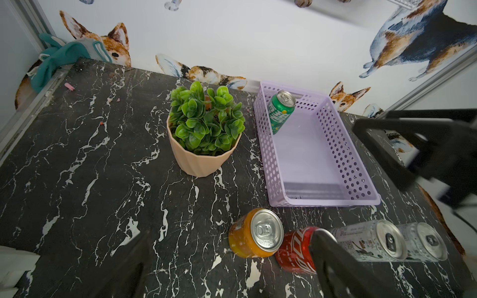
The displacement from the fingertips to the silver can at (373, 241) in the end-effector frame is 224 millimeters right, 159 millimeters down and 109 millimeters forward.
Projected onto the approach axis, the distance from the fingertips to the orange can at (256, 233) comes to 102 millimeters.
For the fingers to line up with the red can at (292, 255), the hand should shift 101 millimeters right.
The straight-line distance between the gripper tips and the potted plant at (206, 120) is 207 millimeters.
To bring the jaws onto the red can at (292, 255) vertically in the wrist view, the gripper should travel 198 millimeters down.
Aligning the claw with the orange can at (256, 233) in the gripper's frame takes 34 millimeters right and 131 millimeters down.
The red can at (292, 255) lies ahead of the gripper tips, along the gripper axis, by 113 millimeters.
